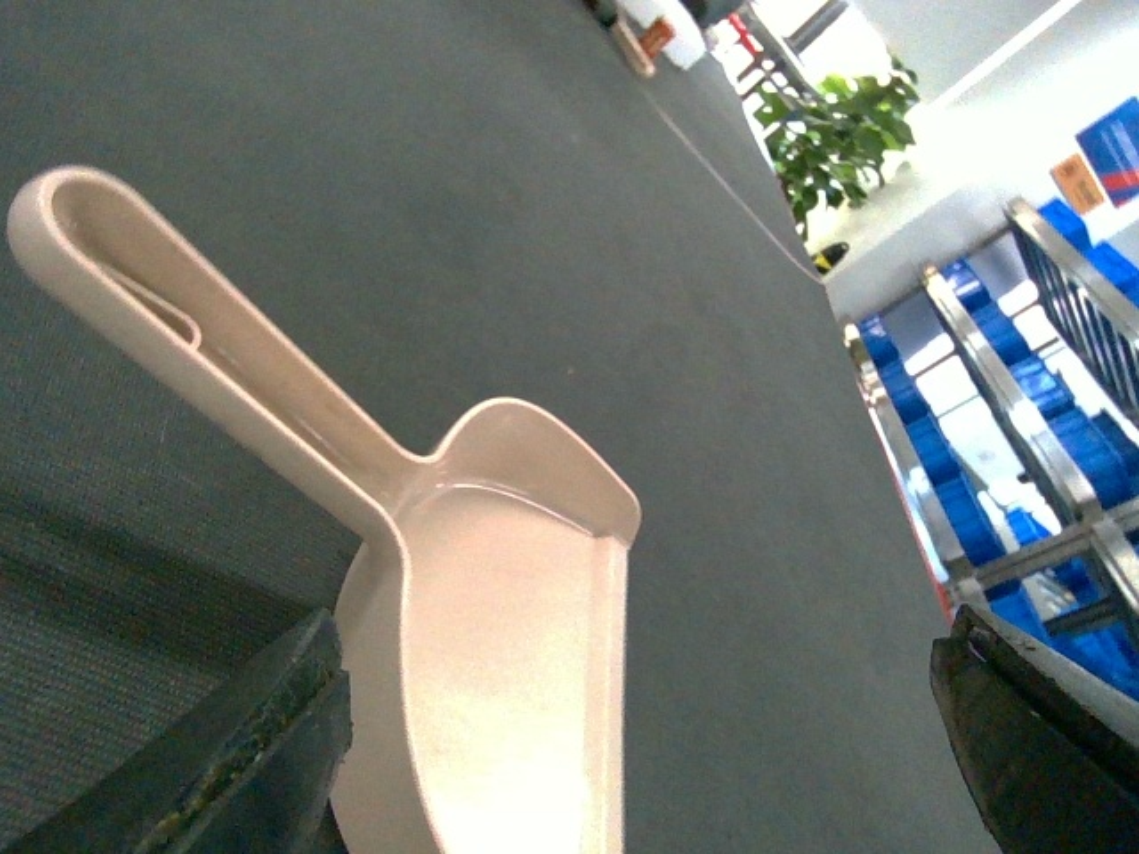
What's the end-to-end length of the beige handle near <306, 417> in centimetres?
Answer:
12.3
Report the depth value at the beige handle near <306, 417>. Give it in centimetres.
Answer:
21.7
